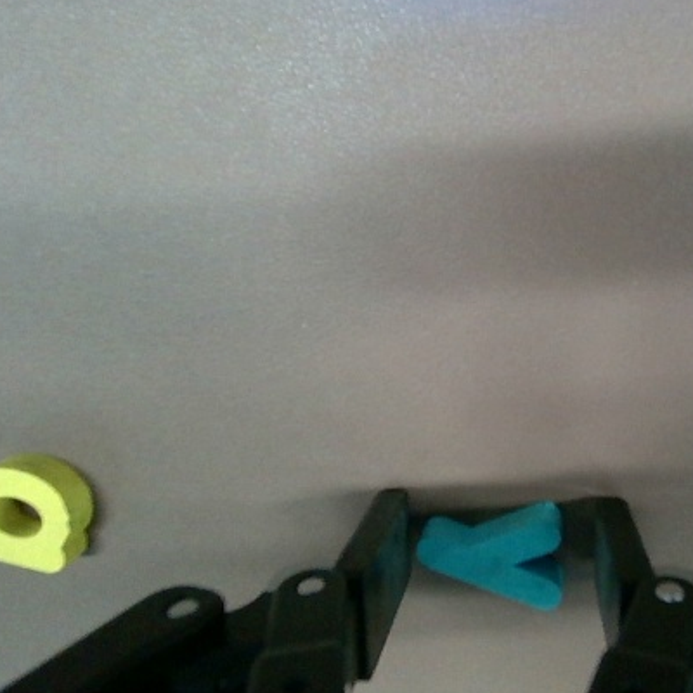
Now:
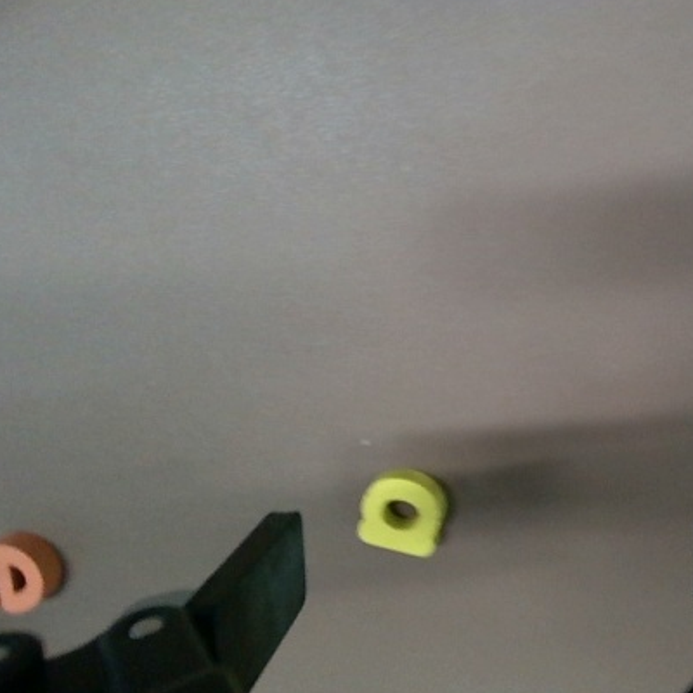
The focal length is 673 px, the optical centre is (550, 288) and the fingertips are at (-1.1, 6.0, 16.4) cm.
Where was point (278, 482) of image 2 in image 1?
out of view
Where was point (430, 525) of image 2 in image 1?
[58, 532]
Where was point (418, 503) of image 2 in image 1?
[36, 502]
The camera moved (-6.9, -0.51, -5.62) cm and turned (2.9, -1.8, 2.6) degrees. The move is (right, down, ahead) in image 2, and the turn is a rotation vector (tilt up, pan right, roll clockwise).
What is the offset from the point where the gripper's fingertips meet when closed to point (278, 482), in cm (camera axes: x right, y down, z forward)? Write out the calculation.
Match in image 1: out of view, so can't triangulate
Estimated depth ≈ 21.5 cm
Right of the camera ≈ -8.8 cm
Down from the camera ≈ 6.3 cm
From the fingertips = (right, down, depth) - fingertips = (-8.8, 6.3, 21.5) - (-1.1, 6.0, 16.4) = (-7.7, 0.3, 5.1) cm
If I closed now, would that point be between the fingertips? no
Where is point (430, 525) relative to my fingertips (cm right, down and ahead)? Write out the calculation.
Match in image 1: (58, 532)
Lens distortion: small
Corrected for the turn = (58, 532) rotated by (-2.9, 1.8, -2.6) degrees = (92, 587)
Disparity in x = 92 - 430 = -338 px
Pixels from centre = 92 - 550 = -458 px
Depth = (focal length * move right - pixels from centre * move ahead) / disparity = (673 * (-6.9) - (-458) * (-5.62)) / (-338) = (-4643.7 - 2573.96) / (-338) = -7217.66 / (-338) = 21.4 cm
Right of the camera = (x - centre x) * depth / focal length = (430 - 550) * 21.4 / 673 = -3.8 cm
Down from the camera = (y - centre y) * depth / focal length = (525 - 288) * 21.4 / 673 = 7.5 cm
From the fingertips = (right, down, depth) - fingertips = (-3.8, 7.5, 21.4) - (-1.1, 6.0, 16.4) = (-2.7, 1.5, 5.0) cm
If I closed now, would that point be between the fingertips? no
